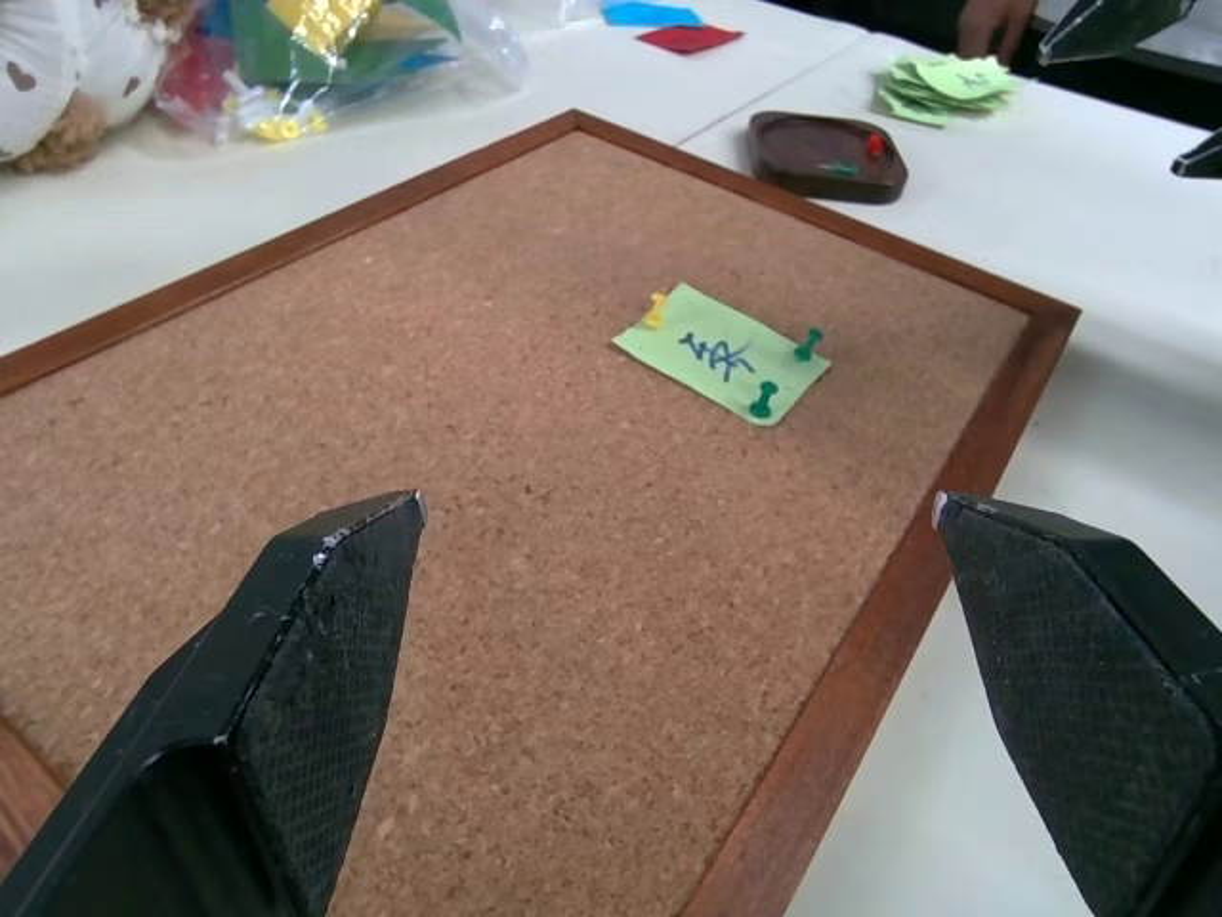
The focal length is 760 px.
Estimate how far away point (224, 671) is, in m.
0.062
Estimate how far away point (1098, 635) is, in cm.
7.1
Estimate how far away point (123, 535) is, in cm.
21.3
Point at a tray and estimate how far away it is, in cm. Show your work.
Position in the image: (827, 157)
Edge pixels: (746, 149), (905, 167)
Span in the image = sqrt((905 - 746)**2 + (167 - 149)**2) = 160 px
Physical span ~ 9.4 cm
Depth = focal length * physical span / span in the image = 760 * 9.4 / 160 = 44.6 cm
